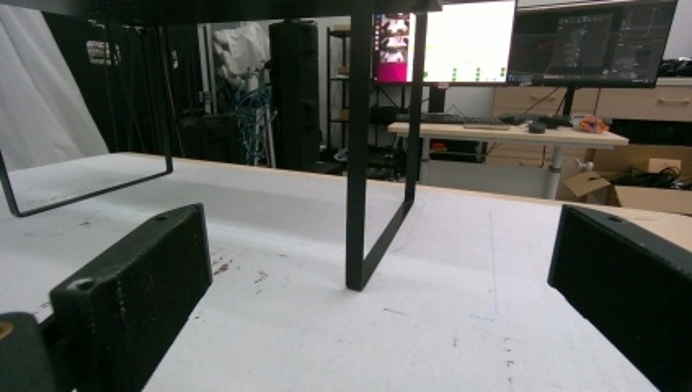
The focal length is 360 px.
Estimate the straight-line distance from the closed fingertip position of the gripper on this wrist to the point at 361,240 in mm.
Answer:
115

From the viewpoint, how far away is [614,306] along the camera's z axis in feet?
0.246

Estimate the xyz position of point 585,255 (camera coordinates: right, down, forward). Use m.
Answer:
(0.056, 0.014, 0.083)

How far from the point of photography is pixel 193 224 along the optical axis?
0.275 ft

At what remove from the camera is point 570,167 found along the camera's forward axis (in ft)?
6.415

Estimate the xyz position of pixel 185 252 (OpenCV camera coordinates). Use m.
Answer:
(-0.036, 0.013, 0.080)

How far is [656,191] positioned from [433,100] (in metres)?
1.144

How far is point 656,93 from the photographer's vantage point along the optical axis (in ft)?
6.331

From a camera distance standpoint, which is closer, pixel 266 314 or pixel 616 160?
pixel 266 314

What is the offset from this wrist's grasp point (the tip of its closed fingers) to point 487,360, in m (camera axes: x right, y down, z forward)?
(0.064, 0.079, 0.069)

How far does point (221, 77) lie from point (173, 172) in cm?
239.9

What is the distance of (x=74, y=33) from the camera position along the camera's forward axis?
66.80 inches

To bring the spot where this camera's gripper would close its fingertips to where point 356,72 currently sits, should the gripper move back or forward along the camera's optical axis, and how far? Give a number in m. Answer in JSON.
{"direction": "forward", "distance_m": 0.084}

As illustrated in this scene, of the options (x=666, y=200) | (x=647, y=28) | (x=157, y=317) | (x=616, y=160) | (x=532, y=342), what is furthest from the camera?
(x=616, y=160)

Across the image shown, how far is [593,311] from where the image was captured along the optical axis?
0.266 feet

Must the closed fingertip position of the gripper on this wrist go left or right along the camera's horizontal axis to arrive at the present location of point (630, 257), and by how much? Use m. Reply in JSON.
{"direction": "right", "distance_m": 0.049}

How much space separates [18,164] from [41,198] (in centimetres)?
153.8

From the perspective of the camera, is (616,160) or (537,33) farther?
(616,160)

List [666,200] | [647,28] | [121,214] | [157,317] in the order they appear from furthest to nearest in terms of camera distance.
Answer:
[666,200], [647,28], [121,214], [157,317]

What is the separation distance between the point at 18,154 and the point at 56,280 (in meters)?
1.774

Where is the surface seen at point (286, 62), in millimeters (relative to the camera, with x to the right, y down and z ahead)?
(-409, -908, 2437)

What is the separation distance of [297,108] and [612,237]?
8.283 feet

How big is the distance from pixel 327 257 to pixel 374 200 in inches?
5.98

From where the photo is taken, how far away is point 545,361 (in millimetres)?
180

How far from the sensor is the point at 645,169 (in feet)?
6.232

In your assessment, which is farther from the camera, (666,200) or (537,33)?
(666,200)

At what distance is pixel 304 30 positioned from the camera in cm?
239.7
